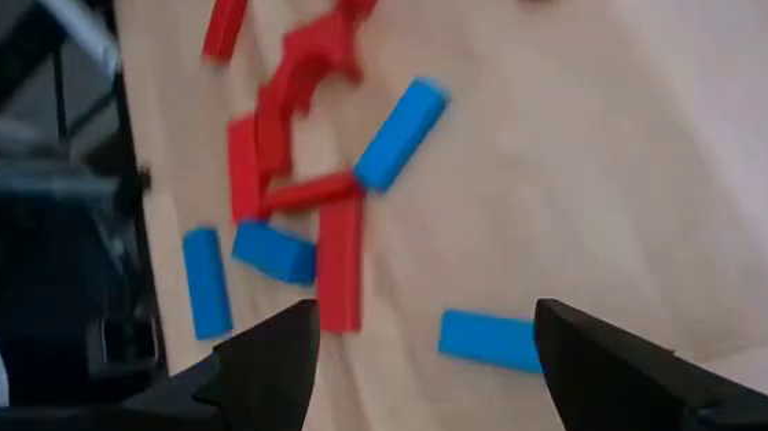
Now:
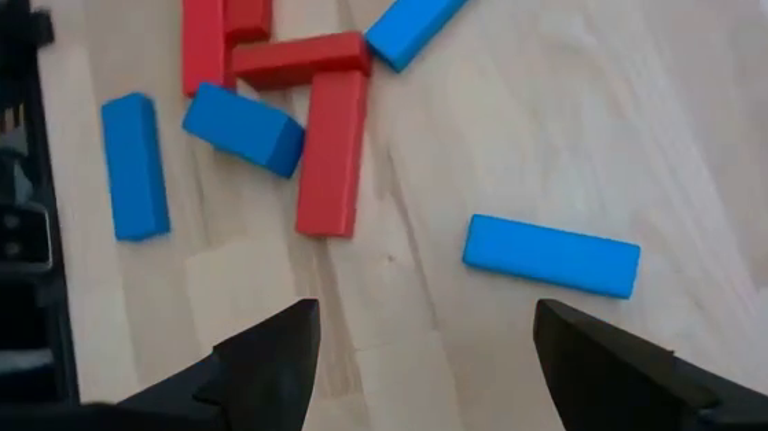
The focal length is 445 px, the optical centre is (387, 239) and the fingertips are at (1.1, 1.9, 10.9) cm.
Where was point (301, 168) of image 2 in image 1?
[318, 277]
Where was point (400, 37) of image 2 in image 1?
[381, 166]
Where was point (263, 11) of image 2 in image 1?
[283, 158]
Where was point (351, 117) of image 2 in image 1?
[348, 235]
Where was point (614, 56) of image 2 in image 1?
[550, 165]
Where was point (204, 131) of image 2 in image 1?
[245, 258]
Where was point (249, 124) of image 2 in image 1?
[274, 249]
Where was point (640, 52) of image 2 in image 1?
[569, 161]
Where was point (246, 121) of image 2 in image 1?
[272, 247]
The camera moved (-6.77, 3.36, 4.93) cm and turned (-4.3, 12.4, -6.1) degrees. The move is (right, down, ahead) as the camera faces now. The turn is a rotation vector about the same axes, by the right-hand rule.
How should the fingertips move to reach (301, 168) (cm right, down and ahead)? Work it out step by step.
Same point in image 1: (318, 277)
Lens distortion: small
With the camera's turn undone = (318, 277) rotated by (4.3, -12.4, 6.1) degrees = (213, 231)
Disparity in x = 213 - 301 = -88 px
Pixels from centre = 213 - 387 = -174 px
Depth = (focal length × move right - pixels from centre × move ahead) / disparity = (445 × (-6.77) - (-174) × 4.93) / (-88) = (-3012.65 - (-857.82)) / (-88) = -2154.83 / (-88) = 24.5 cm
Right of the camera = (x - centre x) × depth / focal length = (301 - 387) × 24.5 / 445 = -4.7 cm
Down from the camera = (y - centre y) × depth / focal length = (168 - 239) × 24.5 / 445 = -3.9 cm
Offset = (right, down, depth) - fingertips = (-4.7, -3.9, 24.5) - (1.1, 1.9, 10.9) = (-5.8, -5.8, 13.6) cm
Between the fingers? no
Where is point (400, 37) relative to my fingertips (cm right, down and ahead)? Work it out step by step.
Same point in image 1: (381, 166)
Lens distortion: small
With the camera's turn undone = (381, 166) rotated by (4.3, -12.4, 6.1) degrees = (292, 123)
Disparity in x = 292 - 400 = -108 px
Pixels from centre = 292 - 387 = -95 px
Depth = (focal length × move right - pixels from centre × move ahead) / disparity = (445 × (-6.77) - (-95) × 4.93) / (-108) = (-3012.65 - (-468.35)) / (-108) = -2544.3 / (-108) = 23.6 cm
Right of the camera = (x - centre x) × depth / focal length = (400 - 387) × 23.6 / 445 = 0.7 cm
Down from the camera = (y - centre y) × depth / focal length = (37 - 239) × 23.6 / 445 = -10.7 cm
Offset = (right, down, depth) - fingertips = (0.7, -10.7, 23.6) - (1.1, 1.9, 10.9) = (-0.4, -12.6, 12.7) cm
Between the fingers? no
